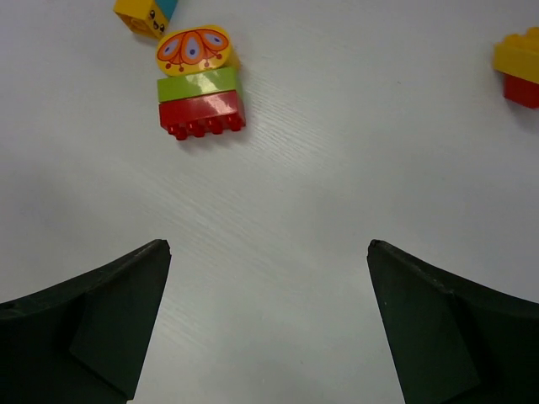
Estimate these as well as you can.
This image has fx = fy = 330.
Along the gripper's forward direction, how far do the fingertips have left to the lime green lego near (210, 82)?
155 mm
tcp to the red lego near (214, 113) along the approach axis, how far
135 mm
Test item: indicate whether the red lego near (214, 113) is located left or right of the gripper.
left
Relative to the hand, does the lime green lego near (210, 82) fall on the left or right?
left
